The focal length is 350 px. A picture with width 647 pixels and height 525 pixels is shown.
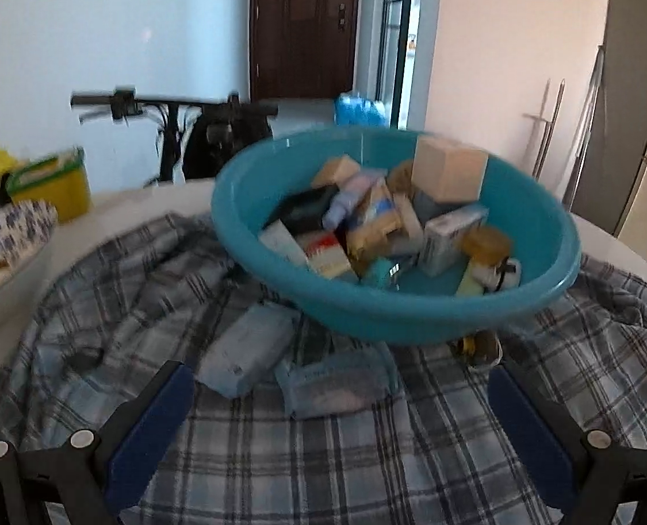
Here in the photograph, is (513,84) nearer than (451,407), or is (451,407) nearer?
(451,407)

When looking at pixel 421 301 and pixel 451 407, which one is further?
pixel 451 407

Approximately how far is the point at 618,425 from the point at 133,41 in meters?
1.711

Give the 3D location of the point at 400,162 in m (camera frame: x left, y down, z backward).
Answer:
(-0.100, -0.132, -0.444)

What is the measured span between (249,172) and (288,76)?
387.5cm

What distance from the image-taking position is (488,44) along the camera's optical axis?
120.7cm

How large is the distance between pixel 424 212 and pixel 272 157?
0.179 m

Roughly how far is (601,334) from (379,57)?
3054 millimetres

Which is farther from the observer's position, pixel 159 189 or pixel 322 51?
pixel 322 51

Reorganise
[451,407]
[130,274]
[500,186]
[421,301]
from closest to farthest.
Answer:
[421,301], [451,407], [130,274], [500,186]

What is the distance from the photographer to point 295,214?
0.357m

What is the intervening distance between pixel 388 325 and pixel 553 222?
0.669 ft

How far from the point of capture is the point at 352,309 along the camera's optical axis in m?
0.192

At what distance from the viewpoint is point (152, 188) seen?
0.515 metres

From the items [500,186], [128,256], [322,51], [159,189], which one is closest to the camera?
[128,256]

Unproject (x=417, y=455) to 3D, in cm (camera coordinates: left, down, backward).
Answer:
(-6.2, 13.1, -20.7)

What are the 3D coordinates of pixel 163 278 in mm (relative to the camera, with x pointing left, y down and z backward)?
(158, 16, -323)

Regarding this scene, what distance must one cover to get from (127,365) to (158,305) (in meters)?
0.075

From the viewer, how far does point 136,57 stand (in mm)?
1139

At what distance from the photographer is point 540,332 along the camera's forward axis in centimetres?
27.7

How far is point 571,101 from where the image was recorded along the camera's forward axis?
132.5 centimetres

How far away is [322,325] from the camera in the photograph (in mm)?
300

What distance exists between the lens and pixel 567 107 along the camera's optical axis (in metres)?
1.348
